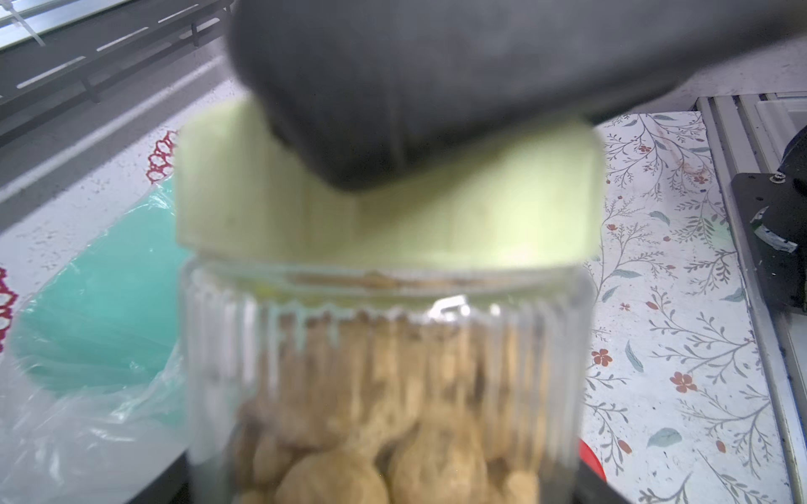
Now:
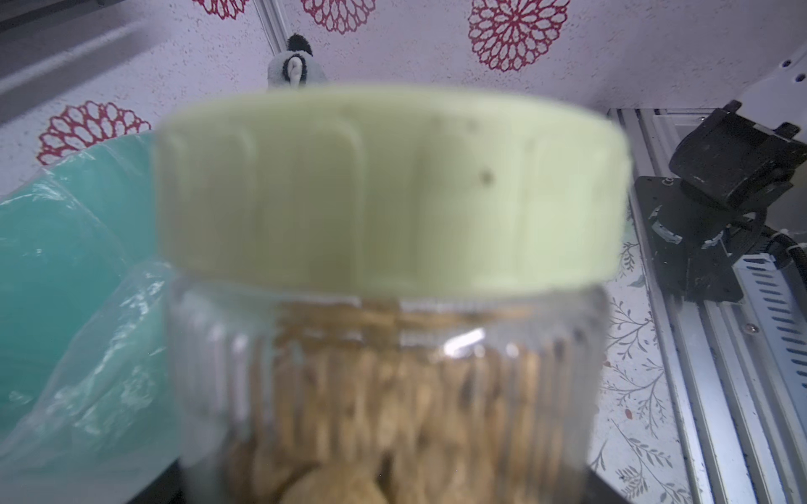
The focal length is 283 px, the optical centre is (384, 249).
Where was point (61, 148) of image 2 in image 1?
[162, 166]
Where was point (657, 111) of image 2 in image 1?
[763, 96]
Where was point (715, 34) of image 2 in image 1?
out of view
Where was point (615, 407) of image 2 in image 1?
[703, 437]
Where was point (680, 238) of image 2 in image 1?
[794, 245]
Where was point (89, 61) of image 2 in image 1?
[185, 93]
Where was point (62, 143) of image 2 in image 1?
[163, 161]
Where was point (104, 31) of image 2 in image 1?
[196, 66]
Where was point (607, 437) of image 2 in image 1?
[691, 469]
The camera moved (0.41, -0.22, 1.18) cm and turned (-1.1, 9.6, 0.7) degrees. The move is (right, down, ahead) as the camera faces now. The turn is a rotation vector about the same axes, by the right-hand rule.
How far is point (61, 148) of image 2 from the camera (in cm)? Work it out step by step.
In image 1: (162, 166)
Lens distortion: small
Without the rotation = (162, 166) rotated by (1.1, -9.6, -0.7) degrees = (70, 149)
Disparity in x = 70 - 61 = 9 px, too small to triangulate
Depth by eye ≈ 38.9 cm
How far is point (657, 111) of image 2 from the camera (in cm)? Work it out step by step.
In image 1: (763, 96)
Lens distortion: small, but non-square pixels can throw off triangulation
Depth by eye ≈ 54.0 cm
